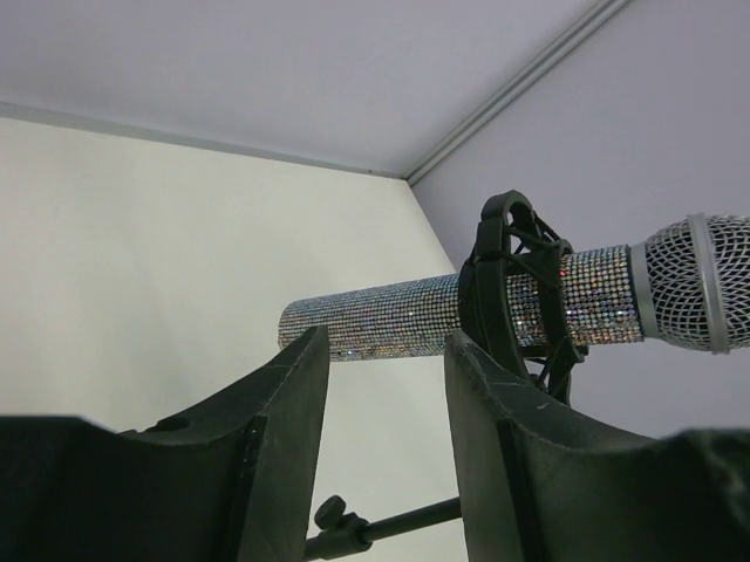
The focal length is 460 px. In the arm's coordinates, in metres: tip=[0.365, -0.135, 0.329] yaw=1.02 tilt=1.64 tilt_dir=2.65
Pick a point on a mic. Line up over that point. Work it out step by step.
Mic: pixel (675, 287)
Going straight down, the gripper lands at: (98, 548)
Gap right in the image ~ 0.072 m
Gap up in the image ~ 0.017 m
Image right, in the arm's axes = (cos(yaw), sin(yaw)) = (cos(1.02), sin(1.02)) = (0.523, 0.852)
Image up, in the arm's axes = (-sin(yaw), cos(yaw)) = (-0.852, 0.523)
Move = gap right * image right + gap up * image up = 0.072 * (0.523, 0.852) + 0.017 * (-0.852, 0.523) = (0.023, 0.070) m
Goal = tip + move = (0.365, -0.135) + (0.023, 0.070) = (0.388, -0.065) m
Length of the move = sqrt(0.023**2 + 0.070**2) = 0.074 m
Lined up to begin with (within 0.02 m)? 0.074 >= 0.02, so no
